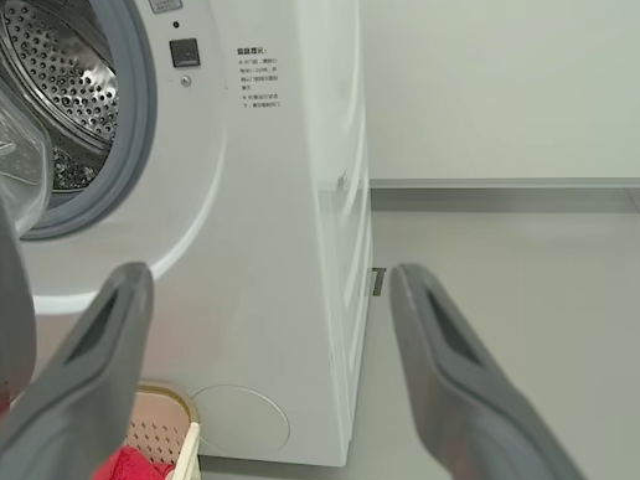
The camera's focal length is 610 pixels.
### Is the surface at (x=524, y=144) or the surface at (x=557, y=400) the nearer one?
the surface at (x=557, y=400)

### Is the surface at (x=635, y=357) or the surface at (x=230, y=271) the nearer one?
the surface at (x=230, y=271)

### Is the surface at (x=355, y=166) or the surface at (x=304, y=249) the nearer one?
the surface at (x=304, y=249)

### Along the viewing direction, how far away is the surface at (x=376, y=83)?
approx. 107.2 cm

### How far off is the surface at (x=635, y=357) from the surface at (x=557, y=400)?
approx. 13.4 cm

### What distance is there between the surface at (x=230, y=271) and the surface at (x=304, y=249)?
approx. 7.0 cm

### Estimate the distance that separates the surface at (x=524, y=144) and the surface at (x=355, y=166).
approx. 45.2 cm

